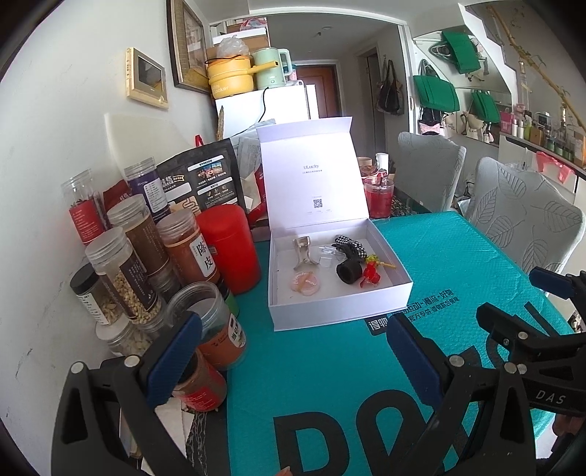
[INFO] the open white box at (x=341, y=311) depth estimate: 0.319m
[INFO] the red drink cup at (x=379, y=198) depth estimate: 0.543m
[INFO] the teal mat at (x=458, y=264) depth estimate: 0.382m
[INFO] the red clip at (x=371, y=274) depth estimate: 0.374m
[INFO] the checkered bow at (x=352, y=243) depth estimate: 0.443m
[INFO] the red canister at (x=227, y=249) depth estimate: 0.359m
